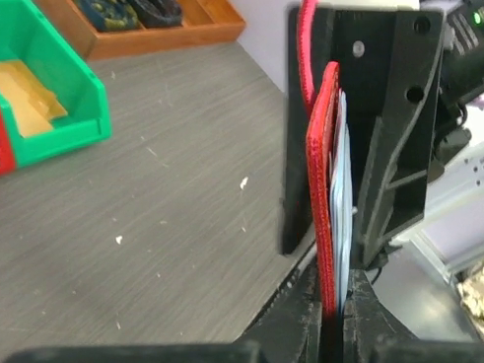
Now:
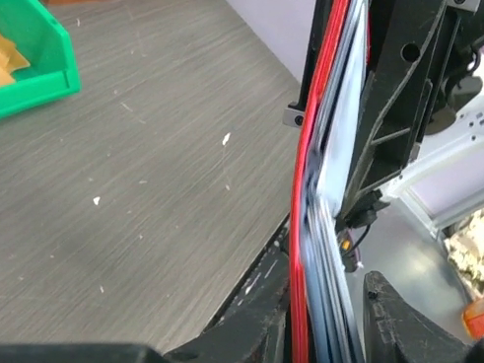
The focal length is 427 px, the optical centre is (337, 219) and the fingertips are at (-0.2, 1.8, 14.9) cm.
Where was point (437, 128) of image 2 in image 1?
[433, 177]
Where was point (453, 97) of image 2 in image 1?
[441, 150]
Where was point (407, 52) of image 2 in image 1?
[411, 94]
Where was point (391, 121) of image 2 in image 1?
[405, 165]
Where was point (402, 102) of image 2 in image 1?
[412, 145]
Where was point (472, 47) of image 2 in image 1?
[459, 104]
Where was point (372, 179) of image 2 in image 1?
[394, 224]
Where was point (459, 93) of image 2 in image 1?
[447, 146]
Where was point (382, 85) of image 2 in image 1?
[390, 129]
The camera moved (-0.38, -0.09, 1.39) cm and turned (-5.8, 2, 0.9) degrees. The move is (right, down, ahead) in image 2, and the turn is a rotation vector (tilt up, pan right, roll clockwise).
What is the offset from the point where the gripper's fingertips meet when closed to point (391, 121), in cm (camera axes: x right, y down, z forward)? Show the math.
Match in image 1: (405, 165)
Lens distortion: small
Corrected for the turn = (405, 165) rotated by (5.8, -2, -0.9) degrees = (390, 120)
Shift in x = 390 − 391 = -1 px, too small to triangulate
Depth by eye ≈ 21.7 cm
Right of the camera = (x − centre x) × depth / focal length = (391 − 337) × 21.7 / 427 = 2.7 cm
Down from the camera = (y − centre y) × depth / focal length = (121 − 219) × 21.7 / 427 = -5.0 cm
Offset = (right, down, depth) − fingertips = (2.7, -5.0, 21.7) − (-0.2, 1.8, 14.9) = (2.9, -6.8, 6.8) cm
If I closed now, would that point be between the fingertips? no
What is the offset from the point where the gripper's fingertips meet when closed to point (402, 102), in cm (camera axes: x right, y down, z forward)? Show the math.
Match in image 1: (412, 145)
Lens distortion: small
Corrected for the turn = (412, 145) rotated by (5.8, -2, -0.9) degrees = (397, 99)
Shift in x = 397 − 402 = -5 px, too small to triangulate
Depth by eye ≈ 21.3 cm
Right of the camera = (x − centre x) × depth / focal length = (402 − 337) × 21.3 / 427 = 3.2 cm
Down from the camera = (y − centre y) × depth / focal length = (102 − 219) × 21.3 / 427 = -5.8 cm
Offset = (right, down, depth) − fingertips = (3.2, -5.8, 21.3) − (-0.2, 1.8, 14.9) = (3.4, -7.6, 6.4) cm
If I closed now, would that point be between the fingertips? no
